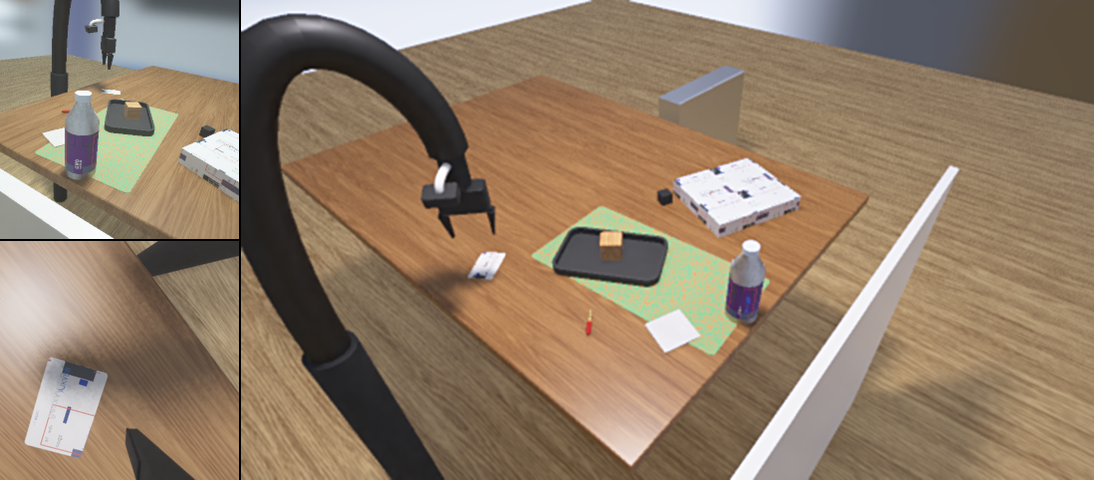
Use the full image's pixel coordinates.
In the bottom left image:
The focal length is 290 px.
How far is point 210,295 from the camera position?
1.12 m

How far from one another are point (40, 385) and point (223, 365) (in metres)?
1.06

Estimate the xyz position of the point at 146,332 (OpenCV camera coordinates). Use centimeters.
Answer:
(2.3, -2.4, 25.2)

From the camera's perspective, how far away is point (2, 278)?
0.23 metres

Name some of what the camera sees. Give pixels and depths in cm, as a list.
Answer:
- card [65,407]: 25.5 cm

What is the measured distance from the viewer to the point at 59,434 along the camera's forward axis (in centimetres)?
26.1

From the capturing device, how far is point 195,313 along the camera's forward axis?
1.13 meters

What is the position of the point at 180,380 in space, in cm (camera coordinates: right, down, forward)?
(5.4, 1.8, 26.6)

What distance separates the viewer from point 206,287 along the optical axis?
1.11m

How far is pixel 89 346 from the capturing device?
247 mm

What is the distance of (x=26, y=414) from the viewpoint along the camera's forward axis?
0.829ft

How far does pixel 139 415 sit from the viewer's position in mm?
268

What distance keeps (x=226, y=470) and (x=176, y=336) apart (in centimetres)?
14.2

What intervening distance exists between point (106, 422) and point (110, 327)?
8.7 cm
